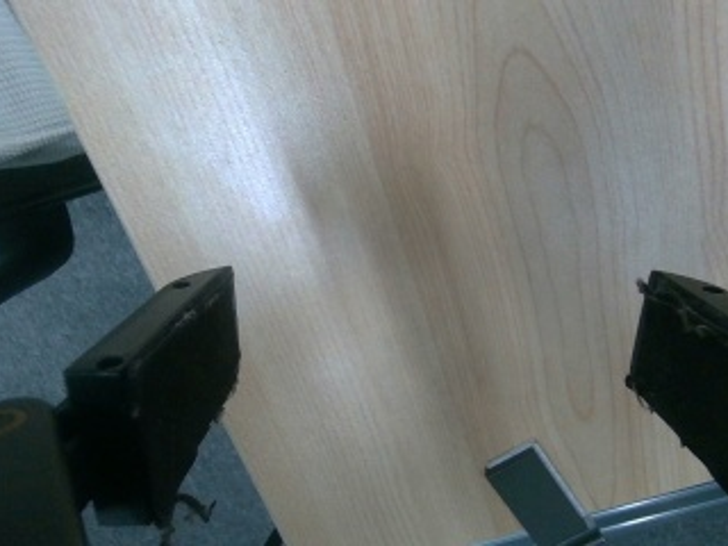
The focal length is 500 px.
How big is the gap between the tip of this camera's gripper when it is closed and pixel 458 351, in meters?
0.060

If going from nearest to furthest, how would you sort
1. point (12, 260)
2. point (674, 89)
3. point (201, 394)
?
point (201, 394), point (674, 89), point (12, 260)

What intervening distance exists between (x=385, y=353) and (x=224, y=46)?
0.105m

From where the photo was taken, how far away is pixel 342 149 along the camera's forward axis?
5.75 inches

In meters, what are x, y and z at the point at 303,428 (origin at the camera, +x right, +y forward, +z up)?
(-0.021, 0.177, -0.055)

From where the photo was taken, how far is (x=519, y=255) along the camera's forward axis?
0.155 m

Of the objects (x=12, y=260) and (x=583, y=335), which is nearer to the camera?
(x=583, y=335)

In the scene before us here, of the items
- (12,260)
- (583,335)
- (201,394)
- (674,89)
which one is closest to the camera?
(201,394)

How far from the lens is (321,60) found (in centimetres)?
13.9

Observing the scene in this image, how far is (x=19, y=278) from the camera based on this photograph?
360 millimetres

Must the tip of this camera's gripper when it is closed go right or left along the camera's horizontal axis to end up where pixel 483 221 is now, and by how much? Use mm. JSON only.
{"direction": "right", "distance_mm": 23}

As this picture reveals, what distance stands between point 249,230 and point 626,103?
0.388 feet

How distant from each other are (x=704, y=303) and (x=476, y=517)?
143 mm

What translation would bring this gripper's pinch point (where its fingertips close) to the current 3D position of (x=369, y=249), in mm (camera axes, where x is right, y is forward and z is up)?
(-12, 44, 14)

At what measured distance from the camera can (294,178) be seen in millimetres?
149

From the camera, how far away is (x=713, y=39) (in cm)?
13.4

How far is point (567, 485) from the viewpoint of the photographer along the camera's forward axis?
182 mm

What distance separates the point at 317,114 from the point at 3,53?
147mm

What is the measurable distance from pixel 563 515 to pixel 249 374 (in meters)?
0.129

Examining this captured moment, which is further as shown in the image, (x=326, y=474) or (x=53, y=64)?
(x=326, y=474)

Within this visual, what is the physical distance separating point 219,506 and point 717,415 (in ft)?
3.275

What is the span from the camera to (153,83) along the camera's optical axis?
14.2 cm

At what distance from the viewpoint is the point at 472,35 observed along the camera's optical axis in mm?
135

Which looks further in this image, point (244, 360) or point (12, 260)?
point (12, 260)

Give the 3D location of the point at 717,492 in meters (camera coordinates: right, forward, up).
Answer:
(0.134, 0.180, -0.083)

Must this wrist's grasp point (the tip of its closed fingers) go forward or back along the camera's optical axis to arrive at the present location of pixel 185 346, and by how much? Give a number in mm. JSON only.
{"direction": "back", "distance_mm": 34}

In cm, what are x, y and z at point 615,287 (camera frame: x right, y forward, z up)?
(8.2, 15.7, -0.5)
